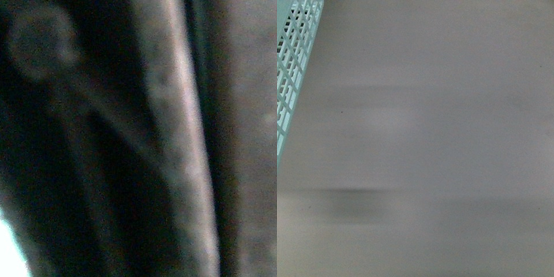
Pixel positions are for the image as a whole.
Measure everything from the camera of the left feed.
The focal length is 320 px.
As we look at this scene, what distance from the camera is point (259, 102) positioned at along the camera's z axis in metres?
0.07

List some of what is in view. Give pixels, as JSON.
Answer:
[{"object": "dark band", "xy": [79, 156]}]

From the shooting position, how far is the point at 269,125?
2.69 inches

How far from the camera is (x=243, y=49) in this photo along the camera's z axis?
0.06 m

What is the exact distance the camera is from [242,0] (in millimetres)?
59
